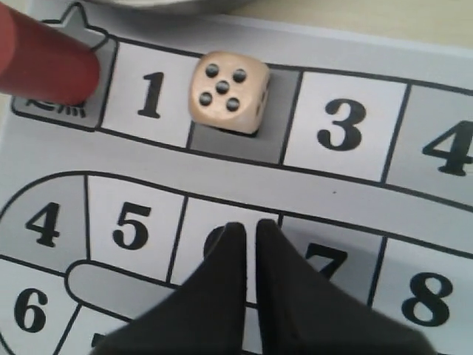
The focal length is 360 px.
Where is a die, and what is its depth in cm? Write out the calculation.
Pixel: (230, 81)
Edges: (220, 128), (237, 54)
Apparent size = sqrt((237 - 220)^2 + (128 - 54)^2) = 76 px
Actual size: about 2.9 cm
Distance = focal length * actual size / apparent size = 360 * 2.9 / 76 = 13.7 cm
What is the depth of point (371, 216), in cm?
16.0
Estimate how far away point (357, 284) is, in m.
0.161
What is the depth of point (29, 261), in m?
0.192
